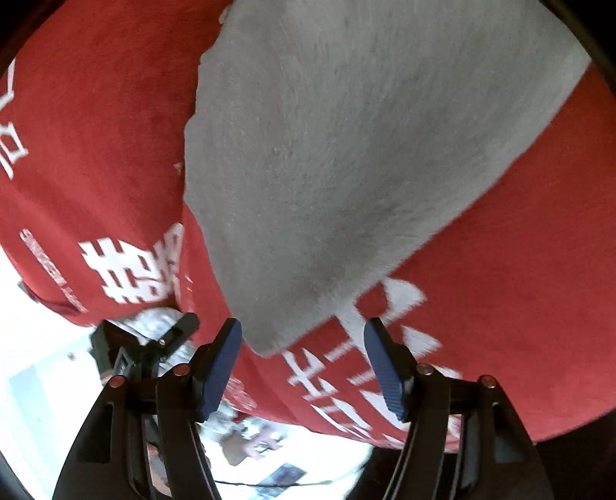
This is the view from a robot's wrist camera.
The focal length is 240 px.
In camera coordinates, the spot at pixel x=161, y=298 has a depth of 667 millimeters.
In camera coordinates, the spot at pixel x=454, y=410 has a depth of 61 millimeters.
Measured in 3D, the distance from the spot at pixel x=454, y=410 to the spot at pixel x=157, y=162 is 417 millimeters.
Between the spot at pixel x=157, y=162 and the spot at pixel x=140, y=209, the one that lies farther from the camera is the spot at pixel x=140, y=209.
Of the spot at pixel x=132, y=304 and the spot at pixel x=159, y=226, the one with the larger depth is the spot at pixel x=132, y=304.
